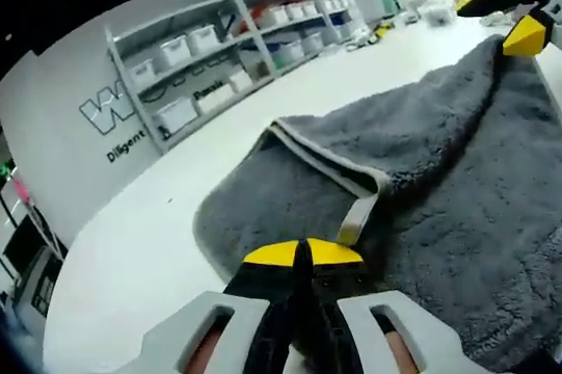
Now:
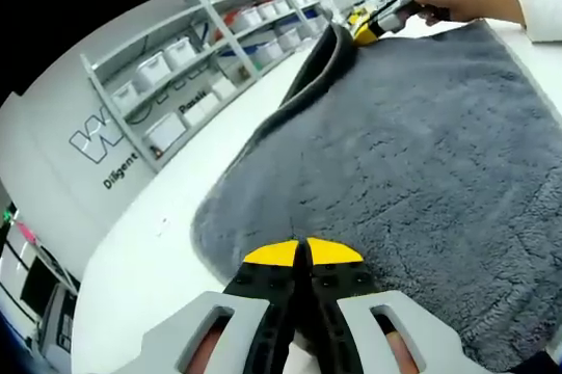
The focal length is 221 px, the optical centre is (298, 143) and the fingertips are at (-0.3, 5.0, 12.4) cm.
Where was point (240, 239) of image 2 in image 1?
[247, 233]
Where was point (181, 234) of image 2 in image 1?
[184, 219]
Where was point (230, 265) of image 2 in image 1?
[232, 259]
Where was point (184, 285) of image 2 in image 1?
[179, 271]
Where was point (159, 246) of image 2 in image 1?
[159, 227]
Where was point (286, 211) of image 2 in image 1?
[295, 211]
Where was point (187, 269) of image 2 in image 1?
[185, 256]
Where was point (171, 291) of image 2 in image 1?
[166, 276]
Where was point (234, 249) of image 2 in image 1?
[238, 244]
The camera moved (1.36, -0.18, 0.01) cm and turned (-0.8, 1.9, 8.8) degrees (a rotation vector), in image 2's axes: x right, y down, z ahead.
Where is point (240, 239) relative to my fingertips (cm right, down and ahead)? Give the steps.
Same point in image 1: (247, 233)
Lens distortion: too large to triangulate
Estimated depth ≈ 15.3 cm
Right of the camera ≈ -4.4 cm
Down from the camera ≈ 7.3 cm
From the fingertips = (right, down, depth) − fingertips = (-4.4, 7.3, 15.3) − (-0.3, 5.0, 12.4) = (-4.1, 2.3, 2.9) cm
Between the fingers? no
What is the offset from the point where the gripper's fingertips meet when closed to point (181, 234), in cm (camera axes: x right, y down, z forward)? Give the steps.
Same point in image 1: (184, 219)
Lens distortion: too large to triangulate
Estimated depth ≈ 24.9 cm
Right of the camera ≈ -15.8 cm
Down from the camera ≈ 12.3 cm
From the fingertips = (right, down, depth) − fingertips = (-15.8, 12.3, 24.9) − (-0.3, 5.0, 12.4) = (-15.5, 7.3, 12.5) cm
Between the fingers? no
